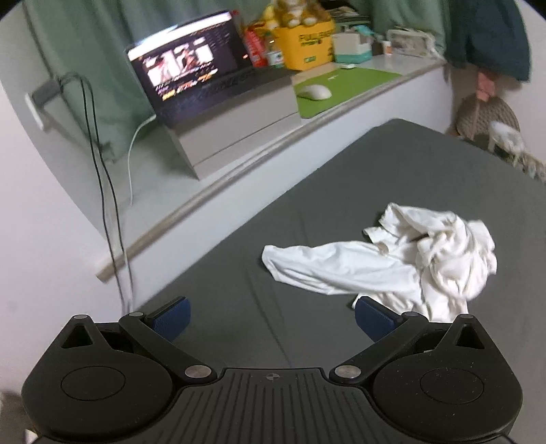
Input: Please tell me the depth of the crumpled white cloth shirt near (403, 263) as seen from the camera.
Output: 44.3 centimetres
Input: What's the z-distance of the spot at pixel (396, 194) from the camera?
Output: 56.7 centimetres
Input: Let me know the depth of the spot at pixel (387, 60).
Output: 89.5 centimetres
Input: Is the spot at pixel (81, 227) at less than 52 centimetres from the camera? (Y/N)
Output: Y
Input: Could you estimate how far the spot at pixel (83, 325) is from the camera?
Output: 7.6 centimetres
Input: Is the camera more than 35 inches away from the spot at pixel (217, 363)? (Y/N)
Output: N
